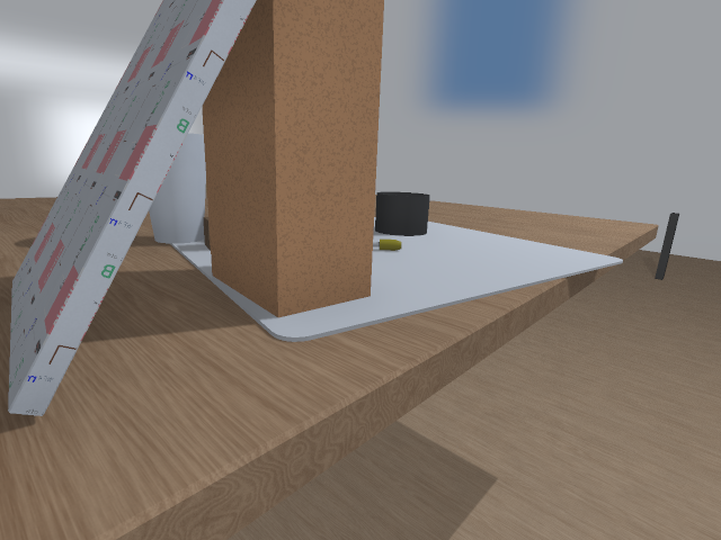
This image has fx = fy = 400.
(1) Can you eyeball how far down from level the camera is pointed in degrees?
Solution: 15
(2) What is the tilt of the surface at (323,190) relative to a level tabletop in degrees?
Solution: 90
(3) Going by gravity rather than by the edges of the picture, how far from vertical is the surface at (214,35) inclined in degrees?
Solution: 0
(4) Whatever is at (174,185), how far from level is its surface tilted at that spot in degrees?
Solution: 84
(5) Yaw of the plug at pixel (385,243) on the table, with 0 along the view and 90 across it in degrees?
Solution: 89
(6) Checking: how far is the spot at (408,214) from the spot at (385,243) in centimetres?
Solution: 10.5
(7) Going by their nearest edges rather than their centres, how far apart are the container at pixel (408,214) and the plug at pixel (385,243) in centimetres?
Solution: 8.7
